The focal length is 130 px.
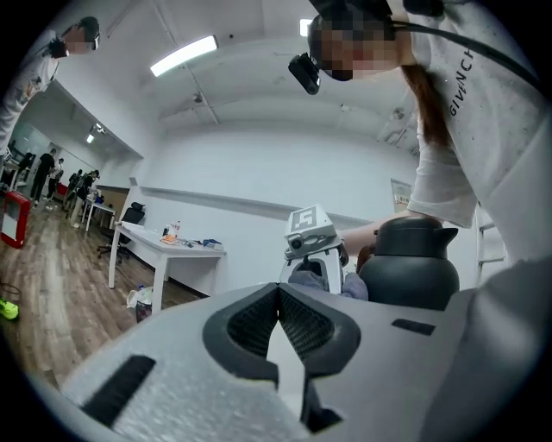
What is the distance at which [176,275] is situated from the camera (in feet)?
5.493

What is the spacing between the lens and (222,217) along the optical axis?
1.837 m

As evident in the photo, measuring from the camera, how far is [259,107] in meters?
1.898

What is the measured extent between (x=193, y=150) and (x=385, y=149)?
3603mm

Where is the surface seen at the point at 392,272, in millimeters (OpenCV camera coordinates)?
(124, 57, 105)

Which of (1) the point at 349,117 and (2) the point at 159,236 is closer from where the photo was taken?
(2) the point at 159,236

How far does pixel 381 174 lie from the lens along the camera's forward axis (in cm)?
164.8

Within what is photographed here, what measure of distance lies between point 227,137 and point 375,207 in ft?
8.900

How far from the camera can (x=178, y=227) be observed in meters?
1.584

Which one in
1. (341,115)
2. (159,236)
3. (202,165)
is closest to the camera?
(159,236)

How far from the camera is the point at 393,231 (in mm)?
127

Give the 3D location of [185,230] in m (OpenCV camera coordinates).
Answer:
(-1.480, 0.190, 1.855)

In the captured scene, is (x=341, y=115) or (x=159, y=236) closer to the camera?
(x=159, y=236)

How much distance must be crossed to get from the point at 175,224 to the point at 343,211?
2.308 metres

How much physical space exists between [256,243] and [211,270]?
762 mm

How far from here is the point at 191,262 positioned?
1.699m

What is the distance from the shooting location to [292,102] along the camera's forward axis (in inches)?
66.97
